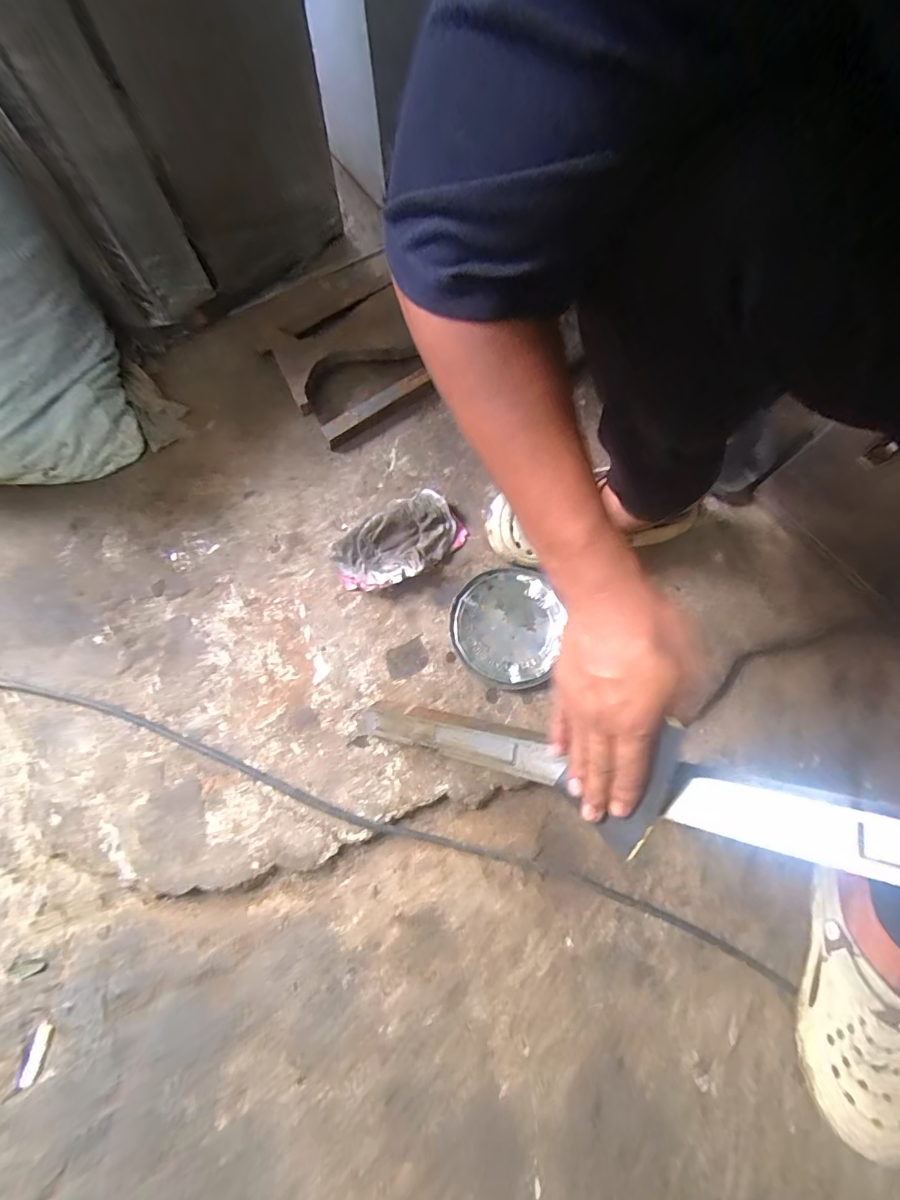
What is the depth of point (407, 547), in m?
0.602
